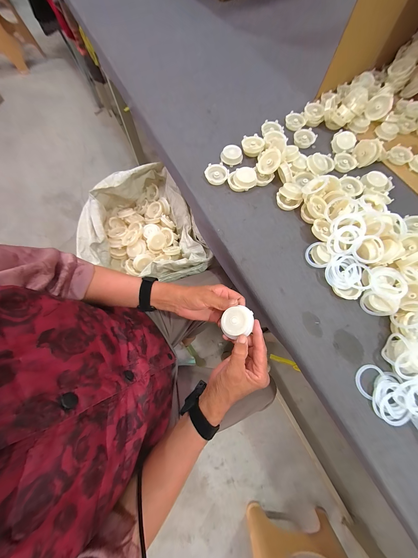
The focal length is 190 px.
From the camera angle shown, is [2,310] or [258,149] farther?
[258,149]

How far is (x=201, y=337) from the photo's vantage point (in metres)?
1.05

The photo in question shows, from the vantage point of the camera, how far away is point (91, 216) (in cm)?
51.2

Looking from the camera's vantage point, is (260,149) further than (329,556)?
No

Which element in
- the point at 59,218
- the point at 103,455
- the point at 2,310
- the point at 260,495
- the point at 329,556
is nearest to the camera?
the point at 2,310

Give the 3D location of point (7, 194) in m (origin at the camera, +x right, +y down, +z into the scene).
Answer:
(-1.499, -0.627, 1.390)

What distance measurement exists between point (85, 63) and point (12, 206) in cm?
112.9

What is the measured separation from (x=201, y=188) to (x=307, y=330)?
409 mm

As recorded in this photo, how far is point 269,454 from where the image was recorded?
89.0cm

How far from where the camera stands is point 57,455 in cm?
16.0

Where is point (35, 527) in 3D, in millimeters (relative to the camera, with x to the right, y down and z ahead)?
(-128, 182, 137)

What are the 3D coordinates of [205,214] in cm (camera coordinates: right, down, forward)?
(-0.7, -15.9, 45.9)

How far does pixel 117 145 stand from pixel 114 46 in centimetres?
86.2

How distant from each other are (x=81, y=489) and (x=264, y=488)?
1.11 metres

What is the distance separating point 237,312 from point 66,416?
0.24 m

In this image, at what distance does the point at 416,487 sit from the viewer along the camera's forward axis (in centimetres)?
30.7

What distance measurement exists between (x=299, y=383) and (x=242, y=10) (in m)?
1.67

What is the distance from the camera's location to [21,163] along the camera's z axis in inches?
54.71

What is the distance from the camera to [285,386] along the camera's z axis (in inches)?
37.76

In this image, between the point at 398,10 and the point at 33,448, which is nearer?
the point at 33,448

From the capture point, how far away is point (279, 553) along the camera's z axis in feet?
2.23

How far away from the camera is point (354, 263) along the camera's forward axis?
15.43 inches

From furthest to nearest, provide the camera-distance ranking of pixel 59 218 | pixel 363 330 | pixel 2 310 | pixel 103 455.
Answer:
pixel 59 218, pixel 363 330, pixel 103 455, pixel 2 310
